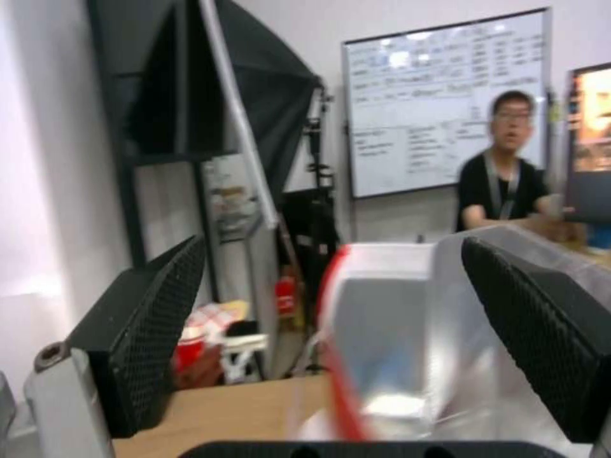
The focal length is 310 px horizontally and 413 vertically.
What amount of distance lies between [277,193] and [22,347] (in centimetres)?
81.3

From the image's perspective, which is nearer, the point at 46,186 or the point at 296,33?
the point at 46,186

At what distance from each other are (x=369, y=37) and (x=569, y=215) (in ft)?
6.015

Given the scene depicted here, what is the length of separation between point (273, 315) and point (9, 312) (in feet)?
5.670

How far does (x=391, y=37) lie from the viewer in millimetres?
2319

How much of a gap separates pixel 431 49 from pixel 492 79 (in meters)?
0.496

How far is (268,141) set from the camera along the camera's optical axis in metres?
1.200

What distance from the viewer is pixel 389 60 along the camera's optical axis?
2.339 m

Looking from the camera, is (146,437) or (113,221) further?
(113,221)

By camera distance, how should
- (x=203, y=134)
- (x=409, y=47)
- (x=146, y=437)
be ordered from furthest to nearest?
(x=409, y=47) → (x=203, y=134) → (x=146, y=437)

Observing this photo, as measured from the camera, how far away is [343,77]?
2.474 metres

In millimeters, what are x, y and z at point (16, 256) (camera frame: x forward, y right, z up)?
(672, -650, -48)

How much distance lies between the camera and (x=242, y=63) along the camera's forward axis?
44.56 inches

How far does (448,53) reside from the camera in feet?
7.591

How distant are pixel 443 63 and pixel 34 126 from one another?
2456 mm

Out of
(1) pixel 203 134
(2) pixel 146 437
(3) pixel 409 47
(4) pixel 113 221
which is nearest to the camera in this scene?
(2) pixel 146 437

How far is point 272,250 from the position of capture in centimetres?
249.9

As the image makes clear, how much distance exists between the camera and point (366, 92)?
7.786 feet

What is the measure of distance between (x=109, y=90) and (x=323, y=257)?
5.207 ft

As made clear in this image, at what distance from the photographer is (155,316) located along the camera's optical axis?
0.091 m

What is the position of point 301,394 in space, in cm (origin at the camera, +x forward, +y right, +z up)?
(66.7, -1.4, -27.3)

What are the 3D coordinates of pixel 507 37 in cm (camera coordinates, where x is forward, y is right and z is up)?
(228.3, 149.4, 107.1)

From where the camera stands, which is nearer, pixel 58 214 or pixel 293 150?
pixel 58 214
